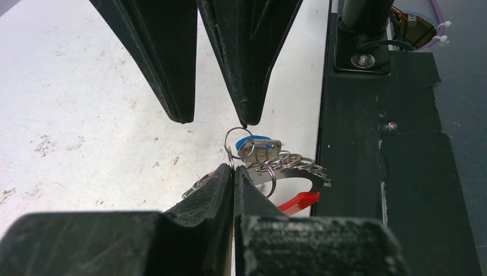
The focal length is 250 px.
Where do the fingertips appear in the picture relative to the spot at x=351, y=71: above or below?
In the picture, the fingertips are below the spot at x=351, y=71.
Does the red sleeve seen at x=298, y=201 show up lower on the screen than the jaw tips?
Yes.
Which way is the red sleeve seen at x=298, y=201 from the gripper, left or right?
Looks like right.
